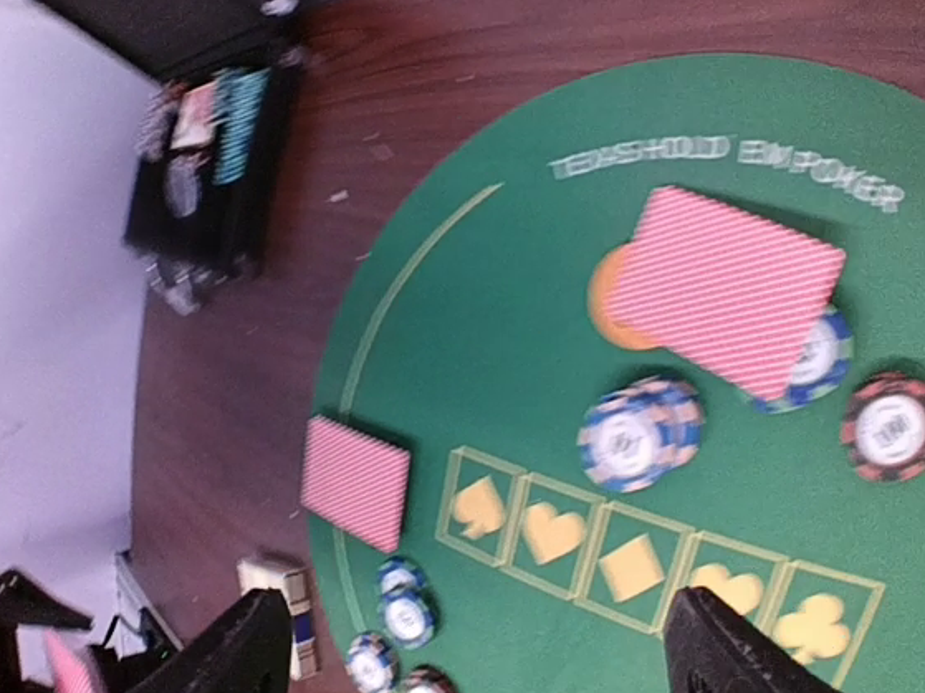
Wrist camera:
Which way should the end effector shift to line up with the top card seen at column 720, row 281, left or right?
right
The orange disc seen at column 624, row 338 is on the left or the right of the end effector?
right
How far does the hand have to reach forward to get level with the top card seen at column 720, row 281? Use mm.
roughly 142mm
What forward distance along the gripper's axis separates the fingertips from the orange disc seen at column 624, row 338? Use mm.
roughly 162mm
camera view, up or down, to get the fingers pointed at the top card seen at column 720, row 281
up
